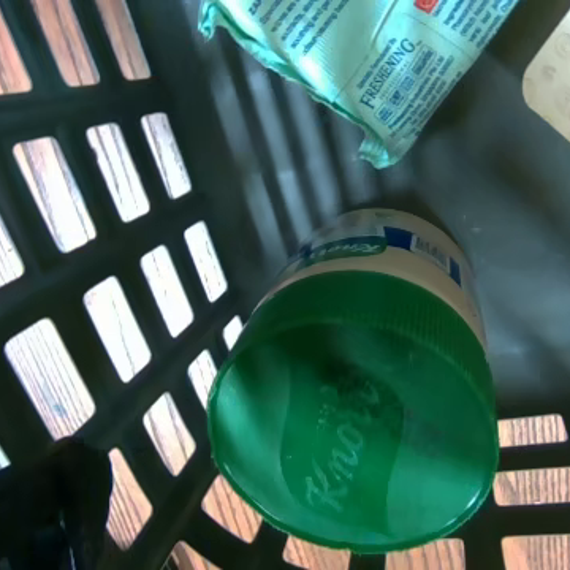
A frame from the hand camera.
With the gripper as reference, the teal packet sits to the right.
The end-effector-frame vertical offset from the gripper line to the teal packet comes out to 0.068 m up.
The forward distance from the fingertips along the tool axis to the teal packet is 0.071 m.
